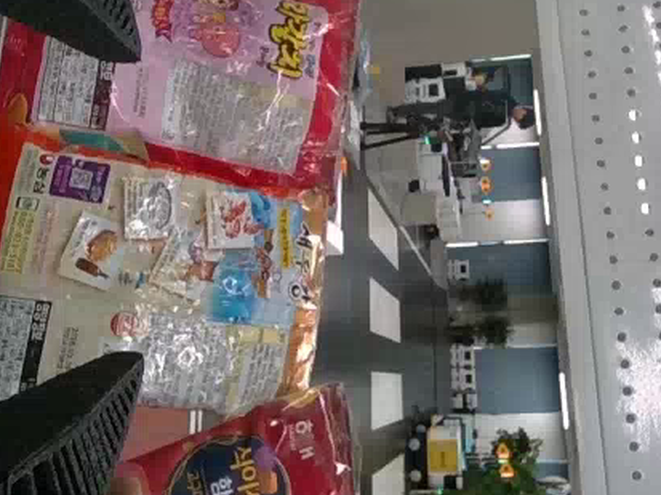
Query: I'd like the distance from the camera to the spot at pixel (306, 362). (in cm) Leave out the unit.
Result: 41.7
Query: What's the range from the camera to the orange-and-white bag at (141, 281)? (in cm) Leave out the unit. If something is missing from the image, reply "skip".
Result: 38.2
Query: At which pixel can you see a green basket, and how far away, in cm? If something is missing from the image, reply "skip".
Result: skip
